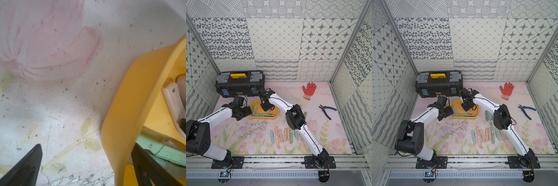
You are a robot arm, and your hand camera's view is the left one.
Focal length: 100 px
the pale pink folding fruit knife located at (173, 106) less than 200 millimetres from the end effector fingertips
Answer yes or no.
yes
